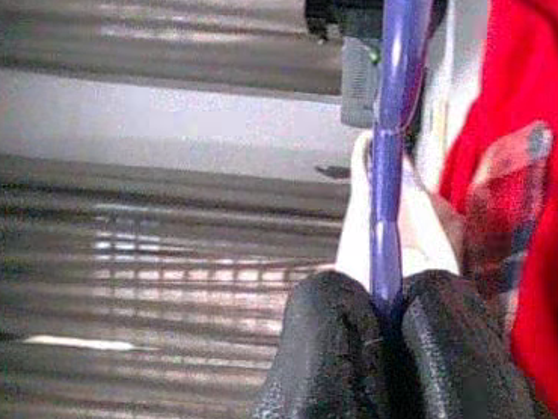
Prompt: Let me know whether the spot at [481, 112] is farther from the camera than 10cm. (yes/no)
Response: yes

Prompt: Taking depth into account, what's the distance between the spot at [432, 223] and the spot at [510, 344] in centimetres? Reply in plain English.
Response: My estimate is 5.5cm.

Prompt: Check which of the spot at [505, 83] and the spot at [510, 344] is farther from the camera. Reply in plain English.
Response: The spot at [505, 83].

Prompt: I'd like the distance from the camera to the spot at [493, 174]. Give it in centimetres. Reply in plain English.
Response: The spot at [493, 174] sits about 22.5cm away.

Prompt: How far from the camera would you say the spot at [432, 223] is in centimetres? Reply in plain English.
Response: It's about 21.5cm away.

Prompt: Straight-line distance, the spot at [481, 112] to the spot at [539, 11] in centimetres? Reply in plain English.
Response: Approximately 6.0cm.

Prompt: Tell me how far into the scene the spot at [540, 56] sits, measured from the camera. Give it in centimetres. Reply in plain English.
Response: The depth is 21.1cm.

